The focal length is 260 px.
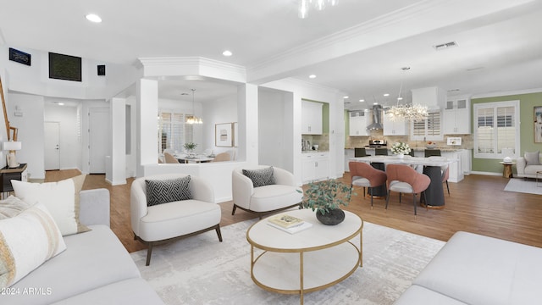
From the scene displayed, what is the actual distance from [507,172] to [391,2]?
7709 millimetres

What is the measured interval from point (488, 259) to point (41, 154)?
32.2ft

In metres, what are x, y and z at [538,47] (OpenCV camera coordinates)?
(4.13, -1.63, 4.08)

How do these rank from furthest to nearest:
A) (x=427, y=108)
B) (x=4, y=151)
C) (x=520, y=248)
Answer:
(x=427, y=108), (x=4, y=151), (x=520, y=248)

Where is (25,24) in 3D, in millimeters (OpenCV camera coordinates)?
(-3019, -1580, 3246)

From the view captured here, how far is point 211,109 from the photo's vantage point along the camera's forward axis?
962 cm

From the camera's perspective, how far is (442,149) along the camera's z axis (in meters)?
7.98

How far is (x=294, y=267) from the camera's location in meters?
2.22

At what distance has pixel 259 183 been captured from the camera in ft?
13.3

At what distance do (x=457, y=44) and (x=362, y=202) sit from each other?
9.66ft

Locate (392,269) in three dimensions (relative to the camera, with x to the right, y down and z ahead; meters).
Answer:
(1.10, 1.06, 2.39)

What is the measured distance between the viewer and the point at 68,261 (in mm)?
1535

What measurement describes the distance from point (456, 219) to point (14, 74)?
10.00 meters

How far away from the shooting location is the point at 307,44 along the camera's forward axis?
397cm

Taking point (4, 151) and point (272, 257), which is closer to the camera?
point (272, 257)

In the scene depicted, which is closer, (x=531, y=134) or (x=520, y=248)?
(x=520, y=248)

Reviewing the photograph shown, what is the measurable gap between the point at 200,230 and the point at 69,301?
1606 millimetres

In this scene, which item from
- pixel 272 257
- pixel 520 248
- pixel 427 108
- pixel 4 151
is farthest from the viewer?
pixel 427 108

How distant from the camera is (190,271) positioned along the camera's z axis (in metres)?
2.38

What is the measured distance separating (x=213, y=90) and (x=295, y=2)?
206 inches

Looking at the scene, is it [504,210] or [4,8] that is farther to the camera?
[504,210]

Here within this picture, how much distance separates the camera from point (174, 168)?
183 inches

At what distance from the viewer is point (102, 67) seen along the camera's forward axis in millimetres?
7582
